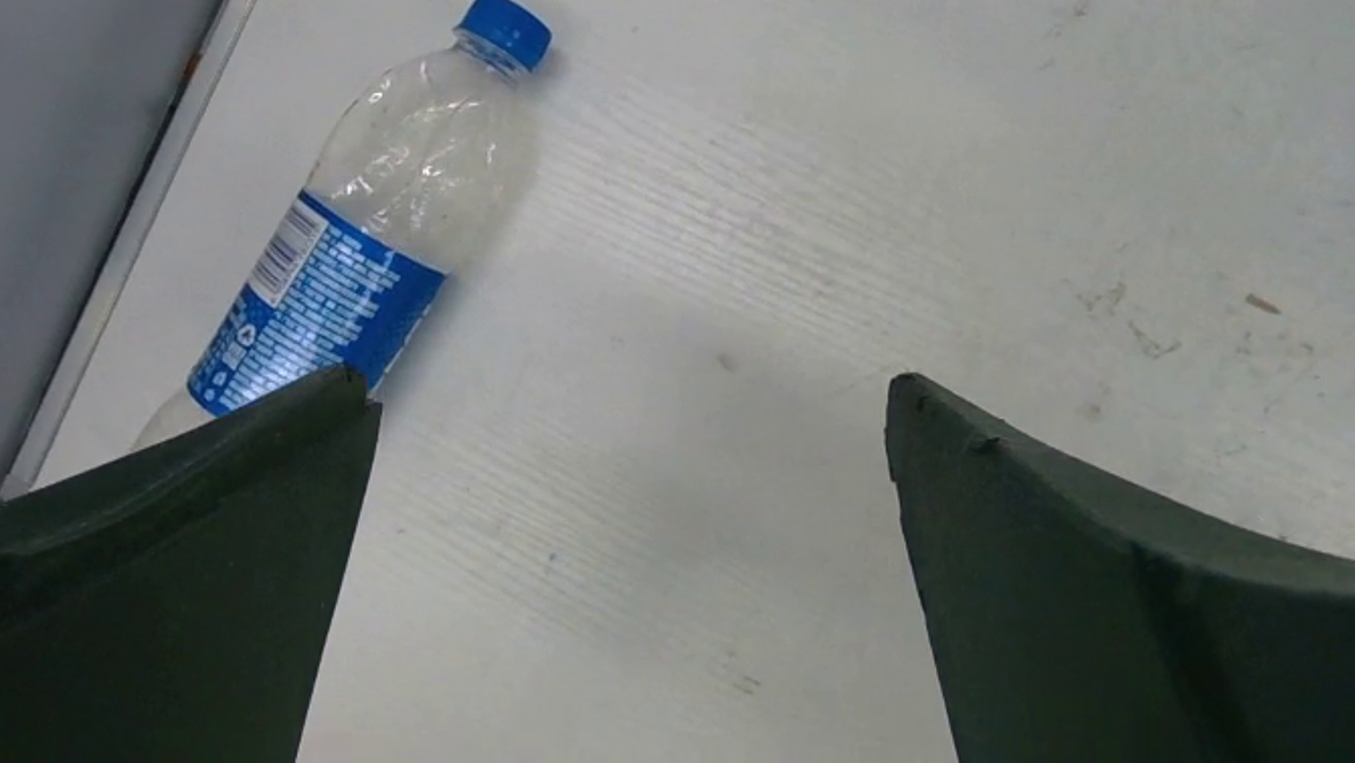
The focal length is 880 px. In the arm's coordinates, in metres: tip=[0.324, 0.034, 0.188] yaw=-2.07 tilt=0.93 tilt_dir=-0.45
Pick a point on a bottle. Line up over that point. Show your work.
Bottle: at (423, 164)
Spot straight below the gripper: (678, 354)
Offset right in the picture ≈ -0.092 m
Offset up in the picture ≈ 0.069 m
Picture right, in the arm's axes = (cos(yaw), sin(yaw)) = (cos(-2.07), sin(-2.07)) = (-0.479, -0.878)
Picture up, in the arm's axes = (-sin(yaw), cos(yaw)) = (0.878, -0.479)
Move = offset right × picture right + offset up × picture up = -0.092 × (-0.479, -0.878) + 0.069 × (0.878, -0.479) = (0.105, 0.048) m
New position = tip + move = (0.324, 0.034) + (0.105, 0.048) = (0.429, 0.082) m
Distance to move = √(0.105² + 0.048²) = 0.115 m
Lined up already (within 0.02 m)? 0.115 ≥ 0.02, so no
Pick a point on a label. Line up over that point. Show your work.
Label: at (334, 298)
Spot straight below the gripper: (678, 354)
Offset right in the picture ≈ -0.108 m
Offset up in the picture ≈ 0.019 m
Picture right, in the arm's axes = (cos(yaw), sin(yaw)) = (cos(-2.07), sin(-2.07)) = (-0.479, -0.878)
Picture up, in the arm's axes = (-sin(yaw), cos(yaw)) = (0.878, -0.479)
Move = offset right × picture right + offset up × picture up = -0.108 × (-0.479, -0.878) + 0.019 × (0.878, -0.479) = (0.068, 0.086) m
New position = tip + move = (0.324, 0.034) + (0.068, 0.086) = (0.392, 0.120) m
Distance to move = √(0.068² + 0.086²) = 0.110 m
Lined up already (within 0.02 m)? 0.110 ≥ 0.02, so no
